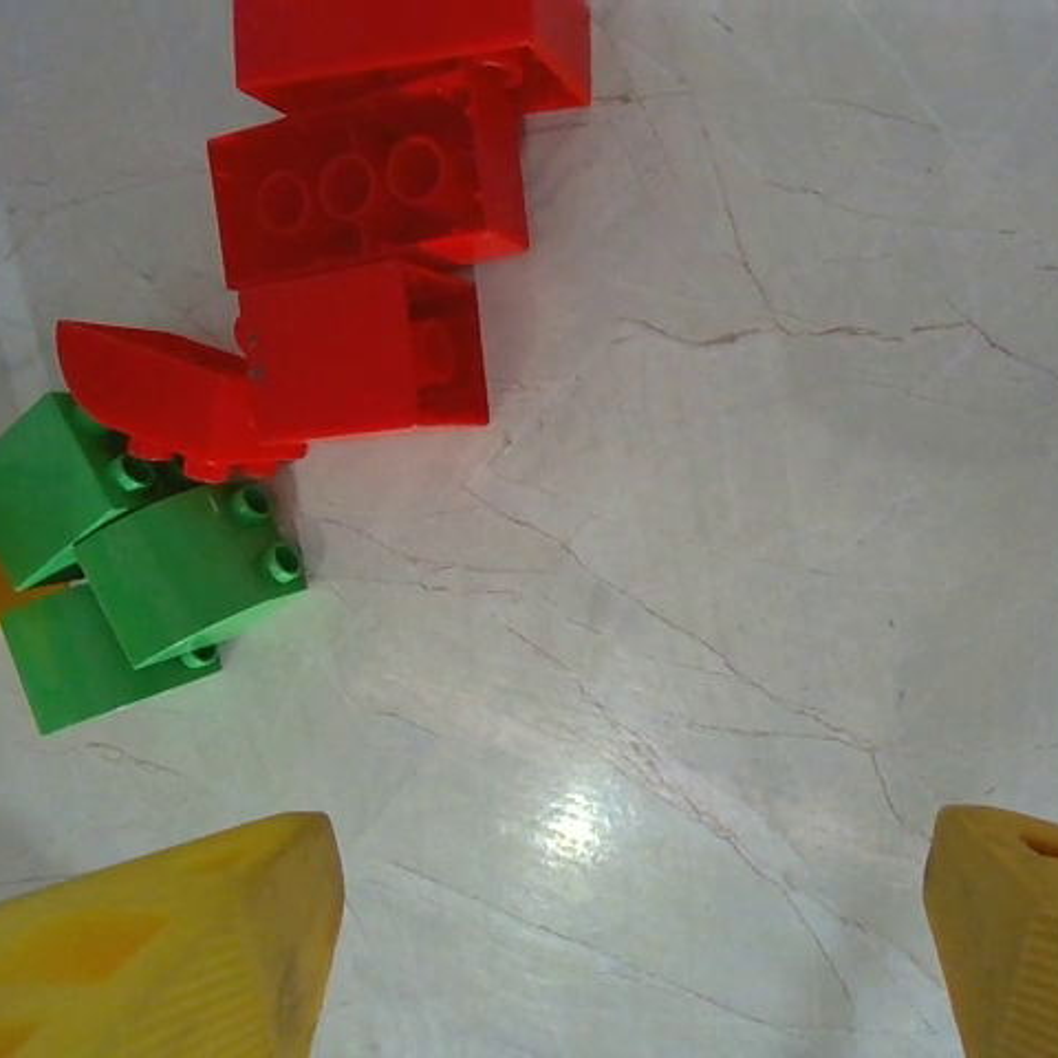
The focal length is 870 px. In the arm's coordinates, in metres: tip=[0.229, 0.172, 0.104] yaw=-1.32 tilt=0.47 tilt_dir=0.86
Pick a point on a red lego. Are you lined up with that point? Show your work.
Red lego: at (307, 54)
Spot straight below the gripper: (755, 663)
Error right in the picture ≈ -0.079 m
Error up in the picture ≈ 0.121 m
Picture right, in the arm's axes = (cos(yaw), sin(yaw)) = (cos(-1.32), sin(-1.32)) = (0.248, -0.969)
Picture up, in the arm's axes = (-sin(yaw), cos(yaw)) = (0.969, 0.248)
Move = error right × picture right + error up × picture up = -0.079 × (0.248, -0.969) + 0.121 × (0.969, 0.248) = (0.098, 0.107) m
Goal = tip + move = (0.229, 0.172) + (0.098, 0.107) = (0.327, 0.279) m
Distance to move = √(0.098² + 0.107²) = 0.145 m
Lined up (within 0.02 m)? 0.145 ≥ 0.02, so no
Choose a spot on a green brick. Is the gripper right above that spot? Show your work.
Green brick: at (199, 563)
Spot straight below the gripper: (755, 663)
Error right in the picture ≈ -0.125 m
Error up in the picture ≈ 0.022 m
Picture right, in the arm's axes = (cos(yaw), sin(yaw)) = (cos(-1.32), sin(-1.32)) = (0.248, -0.969)
Picture up, in the arm's axes = (-sin(yaw), cos(yaw)) = (0.969, 0.248)
Move = error right × picture right + error up × picture up = -0.125 × (0.248, -0.969) + 0.022 × (0.969, 0.248) = (-0.010, 0.127) m
Goal = tip + move = (0.229, 0.172) + (-0.010, 0.127) = (0.219, 0.299) m
Distance to move = √((-0.010)² + 0.127²) = 0.127 m
Lined up (within 0.02 m)? 0.127 ≥ 0.02, so no
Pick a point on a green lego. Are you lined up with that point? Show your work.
Green lego: at (51, 479)
Spot straight below the gripper: (755, 663)
Error right in the picture ≈ -0.155 m
Error up in the picture ≈ 0.042 m
Picture right, in the arm's axes = (cos(yaw), sin(yaw)) = (cos(-1.32), sin(-1.32)) = (0.248, -0.969)
Picture up, in the arm's axes = (-sin(yaw), cos(yaw)) = (0.969, 0.248)
Move = error right × picture right + error up × picture up = -0.155 × (0.248, -0.969) + 0.042 × (0.969, 0.248) = (0.002, 0.161) m
Goal = tip + move = (0.229, 0.172) + (0.002, 0.161) = (0.231, 0.333) m
Distance to move = √(0.002² + 0.161²) = 0.161 m
Lined up (within 0.02 m)? 0.161 ≥ 0.02, so no
